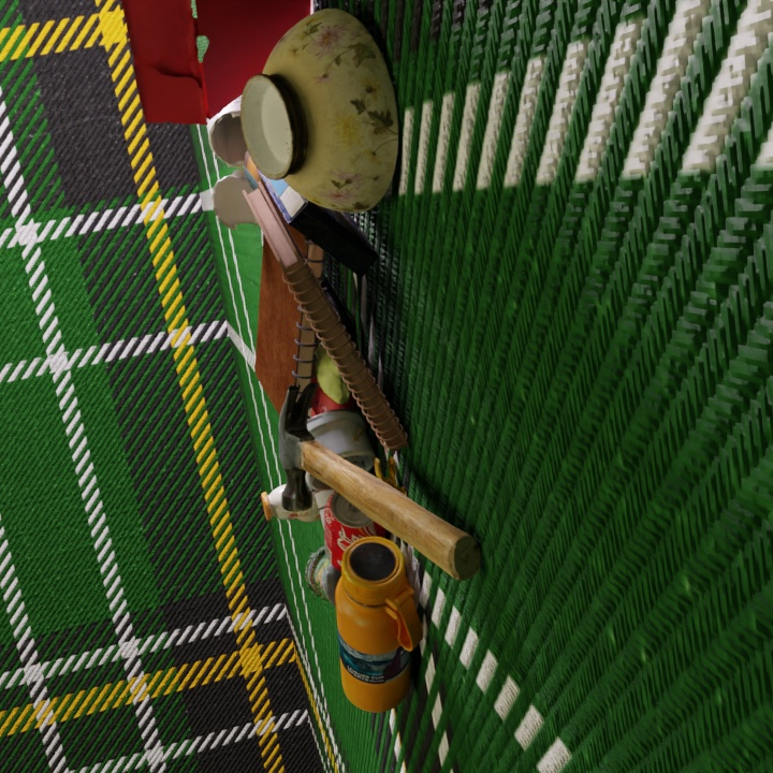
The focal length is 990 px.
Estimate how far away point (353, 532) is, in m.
0.99
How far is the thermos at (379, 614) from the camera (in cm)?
99.5
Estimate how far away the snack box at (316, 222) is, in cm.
82.4
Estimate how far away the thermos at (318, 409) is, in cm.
115.6
